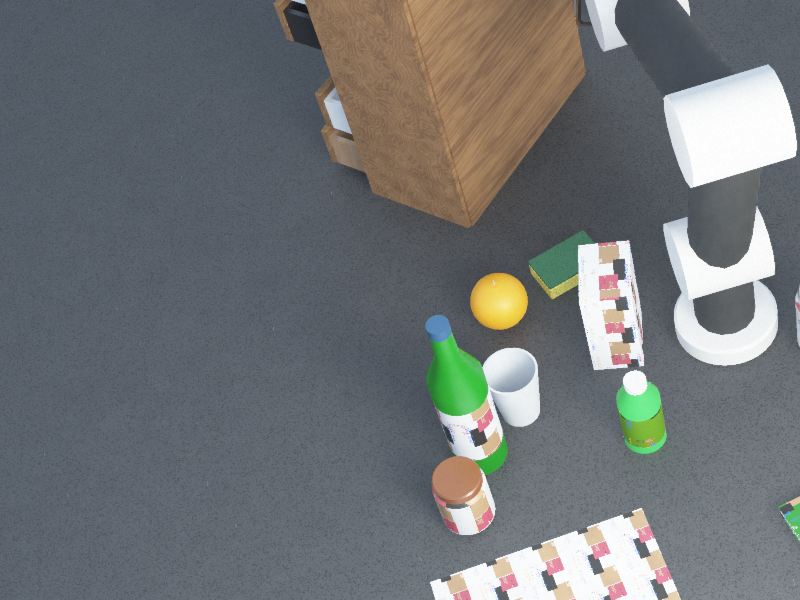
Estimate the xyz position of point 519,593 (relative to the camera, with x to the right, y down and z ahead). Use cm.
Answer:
(15.5, 38.2, 208.2)

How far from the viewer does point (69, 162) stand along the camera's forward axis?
109.40 inches

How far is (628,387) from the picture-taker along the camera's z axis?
2.077 meters

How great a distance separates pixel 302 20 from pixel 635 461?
800 millimetres

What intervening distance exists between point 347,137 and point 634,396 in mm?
750

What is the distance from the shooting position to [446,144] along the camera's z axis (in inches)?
92.19

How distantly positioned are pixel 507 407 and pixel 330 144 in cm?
61.1

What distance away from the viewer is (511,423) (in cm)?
223.8

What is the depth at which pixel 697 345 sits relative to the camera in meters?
2.215

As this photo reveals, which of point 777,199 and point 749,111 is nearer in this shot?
point 749,111

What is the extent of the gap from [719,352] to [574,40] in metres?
0.625

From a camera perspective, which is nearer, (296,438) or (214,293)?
(296,438)

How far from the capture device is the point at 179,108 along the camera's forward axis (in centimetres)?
280.1

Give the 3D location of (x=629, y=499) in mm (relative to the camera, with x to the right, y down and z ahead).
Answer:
(306, 266, 2131)

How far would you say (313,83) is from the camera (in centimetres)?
276.3

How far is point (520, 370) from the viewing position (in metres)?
2.229

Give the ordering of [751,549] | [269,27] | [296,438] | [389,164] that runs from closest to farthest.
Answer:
[751,549] < [296,438] < [389,164] < [269,27]

